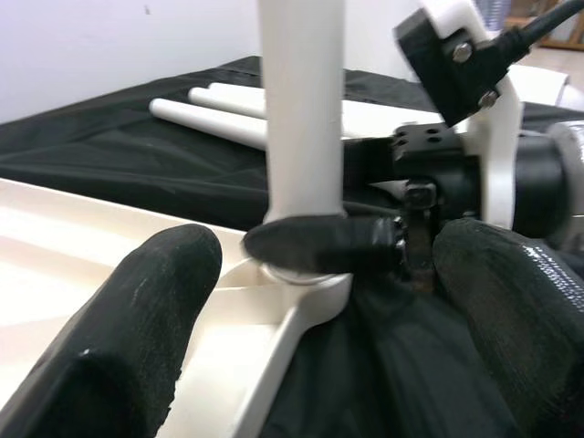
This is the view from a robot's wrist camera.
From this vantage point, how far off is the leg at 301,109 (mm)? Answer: Approx. 140 mm.
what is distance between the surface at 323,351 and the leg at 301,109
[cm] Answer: Approx. 13 cm.
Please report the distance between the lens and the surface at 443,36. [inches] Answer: Approx. 5 in.
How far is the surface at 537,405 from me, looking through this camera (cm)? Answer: Approx. 6 cm.
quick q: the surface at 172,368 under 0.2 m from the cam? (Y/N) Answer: Y.
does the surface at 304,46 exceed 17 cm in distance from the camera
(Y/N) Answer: N.
